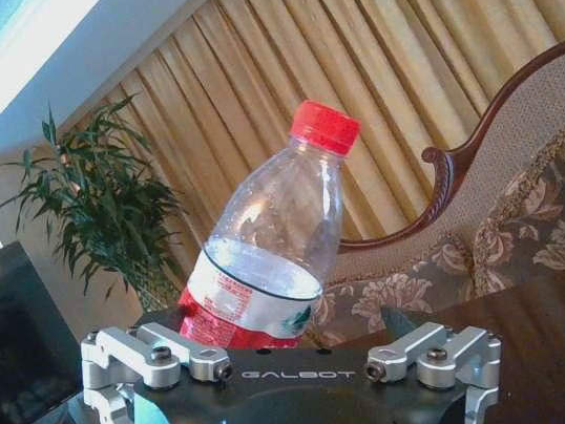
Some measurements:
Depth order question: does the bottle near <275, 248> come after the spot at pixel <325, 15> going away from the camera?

no

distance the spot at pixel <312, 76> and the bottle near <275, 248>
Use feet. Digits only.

7.3

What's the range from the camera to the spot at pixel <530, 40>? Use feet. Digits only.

6.3

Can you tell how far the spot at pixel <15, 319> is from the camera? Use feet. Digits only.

7.1

